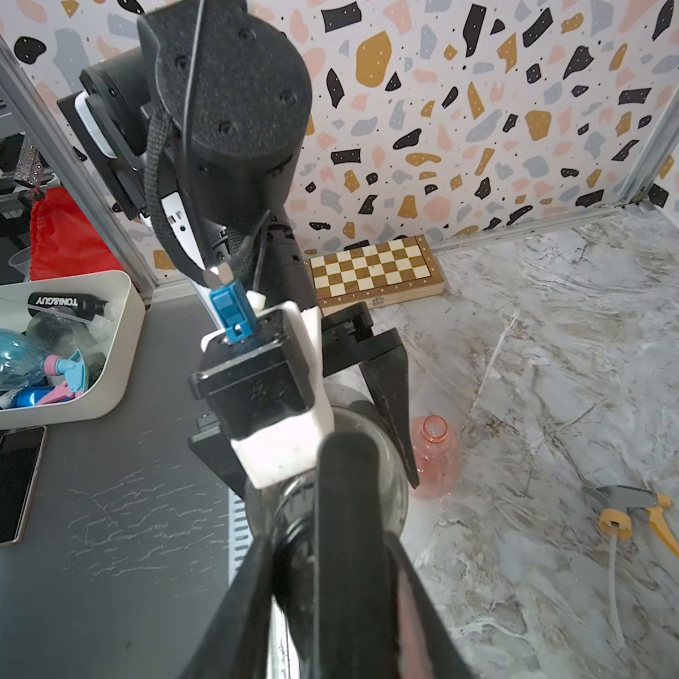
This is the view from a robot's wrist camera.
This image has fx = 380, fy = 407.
Checking alignment with the pink bottle located at (433,456): does the arm go left or right? Tell me briefly.
Right, as far as I can tell.
Determine if the end effector, advanced 60 cm along its pointing direction, would still be short of the pink bottle located at (433,456).
no
